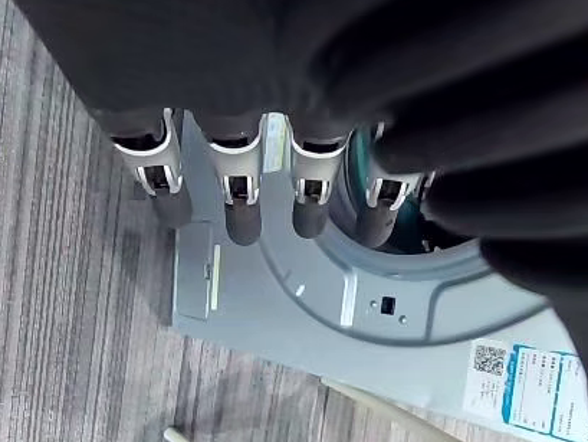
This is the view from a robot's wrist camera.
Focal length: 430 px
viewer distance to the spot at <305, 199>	15.8 centimeters
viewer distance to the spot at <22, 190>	58.4 centimeters
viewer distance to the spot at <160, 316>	69.9 centimeters
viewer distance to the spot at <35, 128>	59.6 centimeters
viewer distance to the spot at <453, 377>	35.4 centimeters
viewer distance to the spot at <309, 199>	15.8 centimeters
